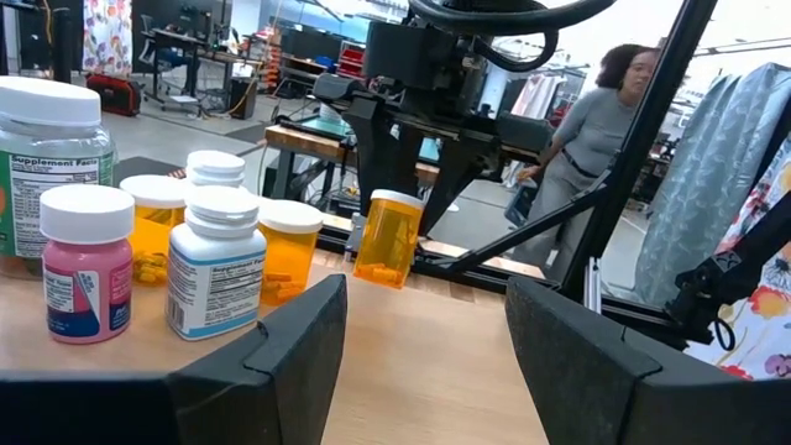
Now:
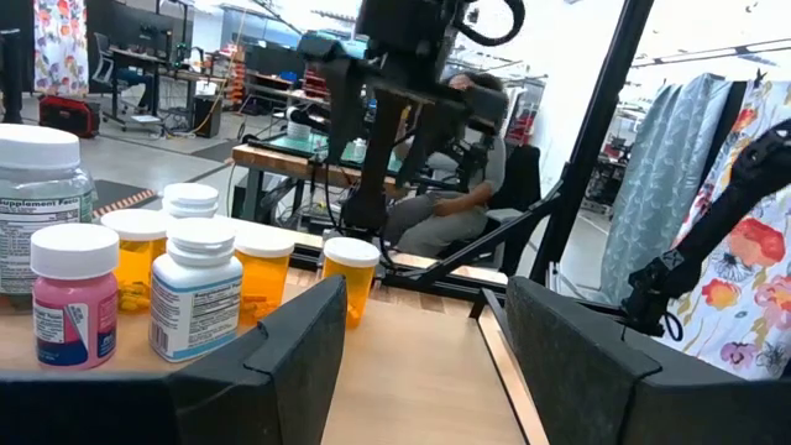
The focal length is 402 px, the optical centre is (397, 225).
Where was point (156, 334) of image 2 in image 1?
[172, 309]
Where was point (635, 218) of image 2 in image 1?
[677, 217]
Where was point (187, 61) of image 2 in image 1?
[225, 42]
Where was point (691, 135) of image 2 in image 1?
[747, 130]
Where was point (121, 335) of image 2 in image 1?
[137, 308]
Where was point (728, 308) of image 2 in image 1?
[777, 317]
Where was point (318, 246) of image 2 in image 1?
[347, 229]
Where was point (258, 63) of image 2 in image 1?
[294, 47]
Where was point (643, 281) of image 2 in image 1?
[692, 283]
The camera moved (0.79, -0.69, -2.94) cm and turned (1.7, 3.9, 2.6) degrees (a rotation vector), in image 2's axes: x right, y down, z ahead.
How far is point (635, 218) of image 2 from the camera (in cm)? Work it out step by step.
In image 1: (677, 217)
Lens distortion: small
Corrected for the turn = (677, 217) rotated by (-1.7, -3.9, -2.6) degrees = (638, 217)
Disparity in x = 638 - 635 = 3 px, too small to triangulate
Estimated depth ≈ 259.5 cm
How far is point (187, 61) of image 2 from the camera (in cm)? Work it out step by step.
In image 1: (225, 42)
Lens distortion: small
Corrected for the turn = (225, 42) rotated by (-1.7, -3.9, -2.6) degrees = (186, 59)
Disparity in y = 59 - 61 = -2 px, too small to triangulate
Estimated depth ≈ 473.0 cm
